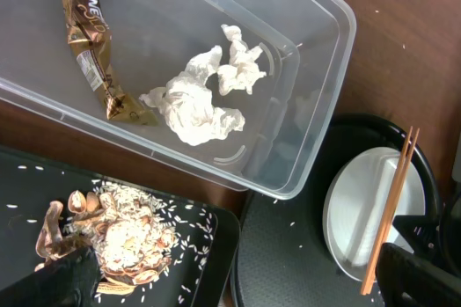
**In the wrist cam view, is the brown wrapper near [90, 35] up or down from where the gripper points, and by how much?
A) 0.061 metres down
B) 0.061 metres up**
B

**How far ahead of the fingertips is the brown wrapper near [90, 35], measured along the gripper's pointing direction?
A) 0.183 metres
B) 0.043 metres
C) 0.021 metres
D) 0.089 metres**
A

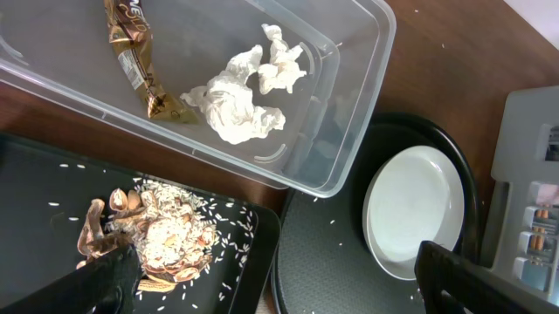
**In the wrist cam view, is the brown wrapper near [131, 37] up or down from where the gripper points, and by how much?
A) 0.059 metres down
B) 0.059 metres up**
B

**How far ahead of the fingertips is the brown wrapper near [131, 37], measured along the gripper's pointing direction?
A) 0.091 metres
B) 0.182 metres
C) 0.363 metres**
B

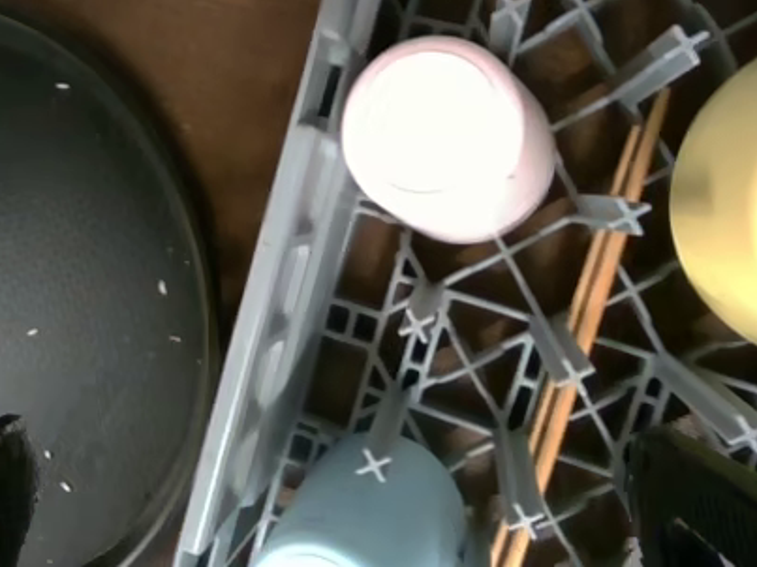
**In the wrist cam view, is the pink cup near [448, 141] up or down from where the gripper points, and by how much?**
0.018 metres up.

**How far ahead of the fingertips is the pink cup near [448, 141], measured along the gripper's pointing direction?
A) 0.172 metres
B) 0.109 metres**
B

